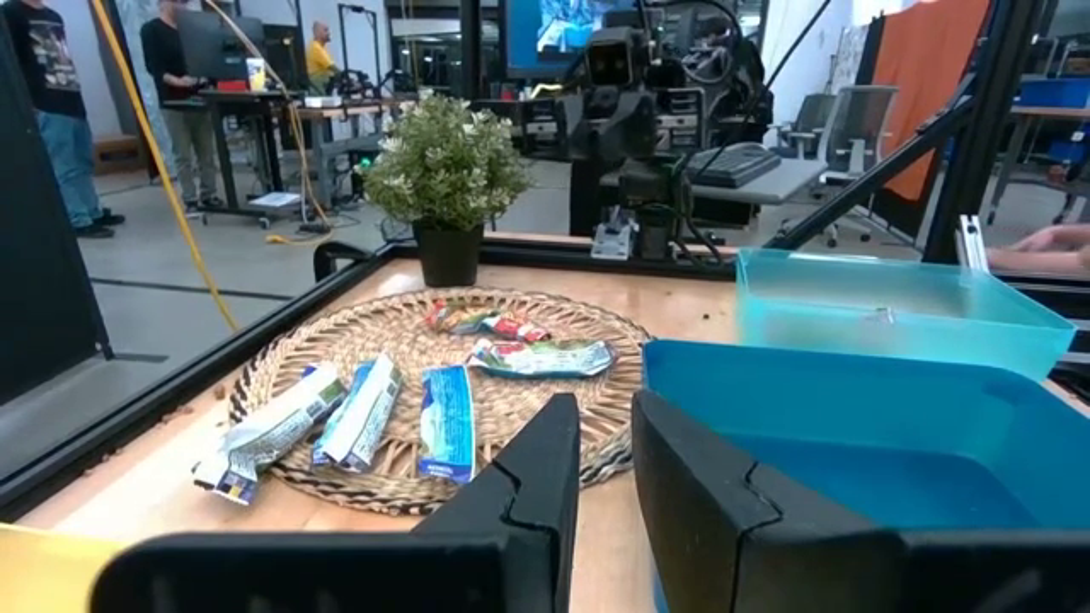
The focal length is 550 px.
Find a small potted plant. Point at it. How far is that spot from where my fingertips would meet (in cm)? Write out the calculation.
Where the fingertips would meet: at (601, 409), depth ≈ 11.0 cm
Small potted plant: at (448, 179), depth ≈ 58.8 cm
Forward = object depth − fingertip depth = 58.8 − 11.0 = 47.8 cm
Right of the fingertips ≈ -11.8 cm
Down from the fingertips ≈ -16.1 cm
Total distance = √(forward² + right² + down²) = √(47.8² + (-11.8)² + (-16.1)²) = 51.8 cm
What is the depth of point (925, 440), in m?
0.387
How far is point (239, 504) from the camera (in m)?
0.328
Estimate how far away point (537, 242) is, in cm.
83.5
